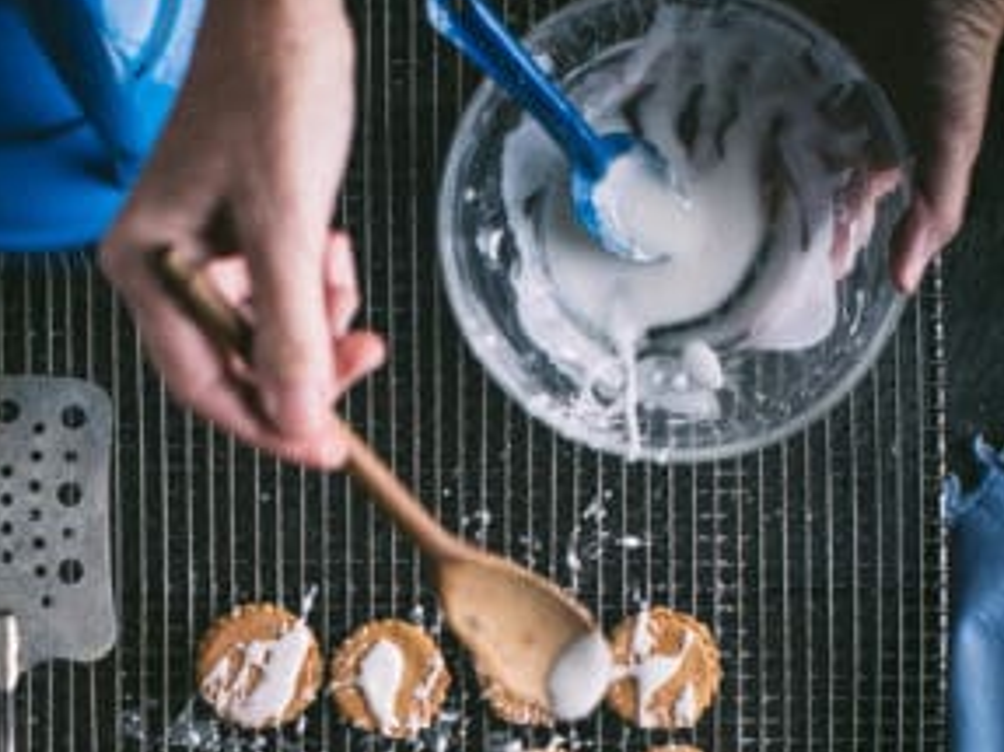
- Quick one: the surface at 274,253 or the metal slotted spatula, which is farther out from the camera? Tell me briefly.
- I'd go with the metal slotted spatula.
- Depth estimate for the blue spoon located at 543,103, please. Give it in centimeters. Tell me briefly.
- That's 92.1 centimetres.
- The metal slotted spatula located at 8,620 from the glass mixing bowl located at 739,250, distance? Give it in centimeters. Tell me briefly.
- Around 31.3 centimetres.
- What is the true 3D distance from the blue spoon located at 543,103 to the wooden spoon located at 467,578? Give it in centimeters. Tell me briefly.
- Straight line: 16.5 centimetres.
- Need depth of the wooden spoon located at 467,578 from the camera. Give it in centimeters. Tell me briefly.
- Around 93.5 centimetres.
